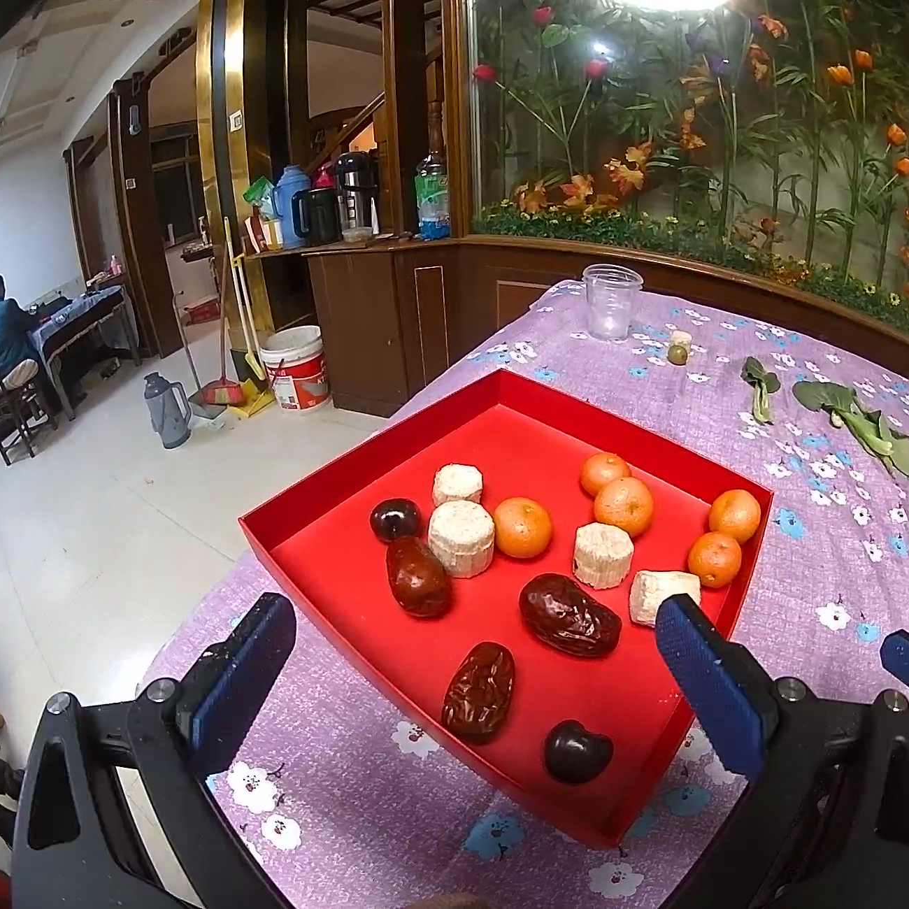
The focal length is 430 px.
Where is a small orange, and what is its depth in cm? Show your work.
Location: (522, 525)
Edge pixels: (522, 497), (522, 558)
Apparent span = 558 - 497 = 61 px
True span ≈ 3.3 cm
Depth = focal length × true span / apparent span = 430 × 3.3 / 61 = 23.3 cm
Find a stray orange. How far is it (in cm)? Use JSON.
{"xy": [736, 512], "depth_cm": 22.6}
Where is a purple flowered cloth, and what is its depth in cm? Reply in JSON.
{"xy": [340, 793], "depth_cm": 13.7}
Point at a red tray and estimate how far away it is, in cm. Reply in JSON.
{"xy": [531, 437], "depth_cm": 32.7}
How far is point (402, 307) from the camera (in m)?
1.465
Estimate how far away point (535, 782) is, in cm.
14.4
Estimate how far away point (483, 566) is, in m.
0.225
